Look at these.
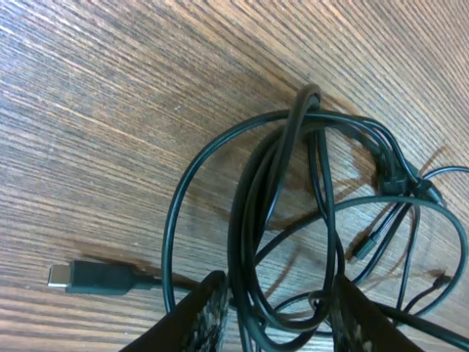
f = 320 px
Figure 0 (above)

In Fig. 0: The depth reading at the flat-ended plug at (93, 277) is 121 mm.
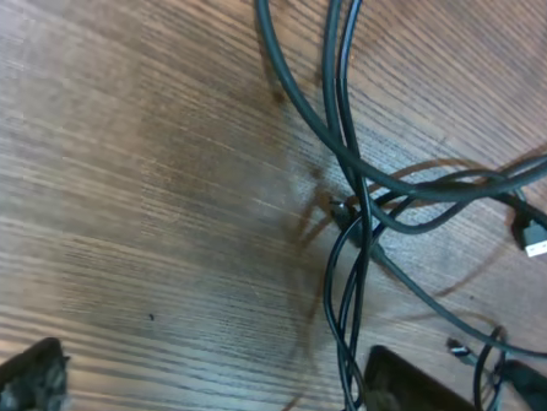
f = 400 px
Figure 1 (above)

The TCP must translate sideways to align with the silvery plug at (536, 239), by 182 mm right.
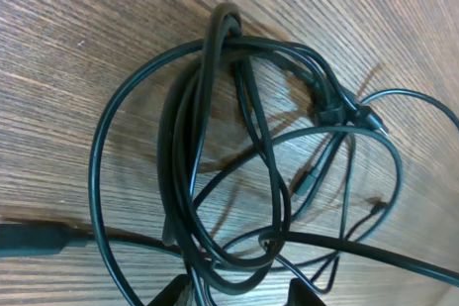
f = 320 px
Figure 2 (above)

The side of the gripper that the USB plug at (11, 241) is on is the left.
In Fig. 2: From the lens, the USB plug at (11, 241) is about 116 mm away.
